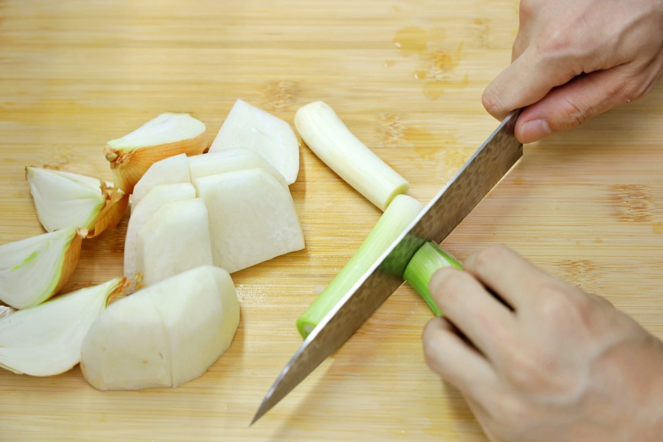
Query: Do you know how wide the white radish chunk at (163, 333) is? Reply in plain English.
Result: That'd be about 4.5 cm.
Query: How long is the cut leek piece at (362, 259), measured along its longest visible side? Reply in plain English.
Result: I'd guess 8.3 cm.
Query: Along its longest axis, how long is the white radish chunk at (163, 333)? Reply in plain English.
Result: close to 7.7 cm
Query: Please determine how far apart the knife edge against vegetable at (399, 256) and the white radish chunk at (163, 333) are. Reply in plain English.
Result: 11.1 cm or so.
